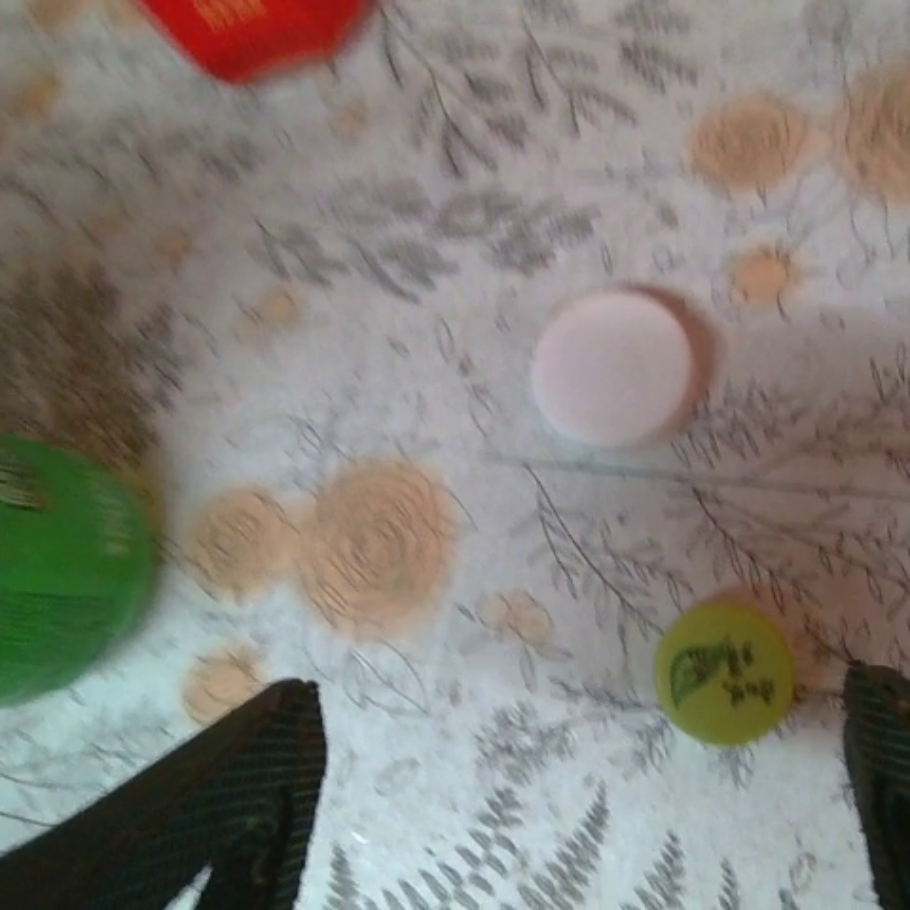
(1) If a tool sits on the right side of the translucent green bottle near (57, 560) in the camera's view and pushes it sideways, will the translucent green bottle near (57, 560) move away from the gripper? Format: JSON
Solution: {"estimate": "yes"}
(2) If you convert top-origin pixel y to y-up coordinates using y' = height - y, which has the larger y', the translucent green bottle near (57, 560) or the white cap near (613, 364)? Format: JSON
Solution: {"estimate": "the white cap"}
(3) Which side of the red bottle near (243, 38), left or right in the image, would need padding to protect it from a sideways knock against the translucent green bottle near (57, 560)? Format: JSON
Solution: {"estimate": "left"}
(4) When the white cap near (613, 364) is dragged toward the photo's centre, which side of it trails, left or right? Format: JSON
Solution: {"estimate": "right"}
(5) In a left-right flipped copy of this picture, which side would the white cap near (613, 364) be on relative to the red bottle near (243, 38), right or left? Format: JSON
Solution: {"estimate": "left"}
